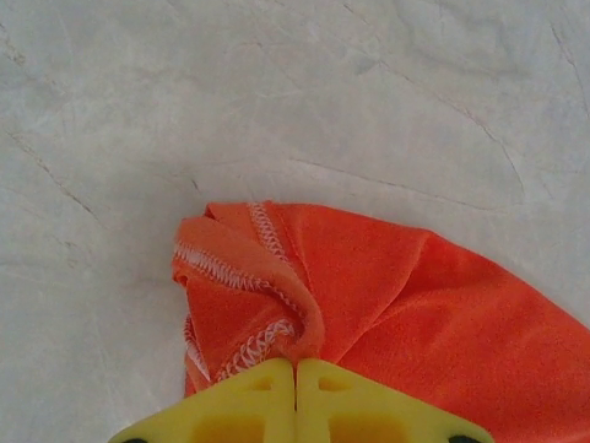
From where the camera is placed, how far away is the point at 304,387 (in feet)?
0.255

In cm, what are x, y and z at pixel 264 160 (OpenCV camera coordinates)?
(-1.3, -2.5, 19.6)

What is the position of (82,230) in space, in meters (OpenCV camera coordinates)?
(-0.079, 0.003, 0.178)

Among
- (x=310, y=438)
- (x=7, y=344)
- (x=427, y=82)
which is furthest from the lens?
(x=427, y=82)

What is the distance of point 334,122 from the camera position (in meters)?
0.203

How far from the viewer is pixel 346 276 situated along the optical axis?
0.654 ft

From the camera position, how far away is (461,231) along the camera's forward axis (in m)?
0.223

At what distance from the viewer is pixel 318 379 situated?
0.266 feet

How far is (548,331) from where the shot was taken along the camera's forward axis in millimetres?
235

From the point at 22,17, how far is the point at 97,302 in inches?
4.21

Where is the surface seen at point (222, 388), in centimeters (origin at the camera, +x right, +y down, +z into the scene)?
(-1.2, 2.7, 7.8)

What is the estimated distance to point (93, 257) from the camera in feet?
0.590

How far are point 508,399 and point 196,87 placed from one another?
200mm

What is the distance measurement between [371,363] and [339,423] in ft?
0.475

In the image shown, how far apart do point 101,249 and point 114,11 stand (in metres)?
0.090

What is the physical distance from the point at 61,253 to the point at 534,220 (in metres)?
0.211

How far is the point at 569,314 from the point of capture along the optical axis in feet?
0.798

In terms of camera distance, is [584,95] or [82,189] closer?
[82,189]

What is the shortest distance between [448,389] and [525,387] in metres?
0.042

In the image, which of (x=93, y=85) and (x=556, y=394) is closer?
(x=93, y=85)

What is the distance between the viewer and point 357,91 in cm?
20.5

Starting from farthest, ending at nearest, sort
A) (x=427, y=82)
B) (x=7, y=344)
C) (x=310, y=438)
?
(x=427, y=82) → (x=7, y=344) → (x=310, y=438)

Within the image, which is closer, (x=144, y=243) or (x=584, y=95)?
(x=144, y=243)
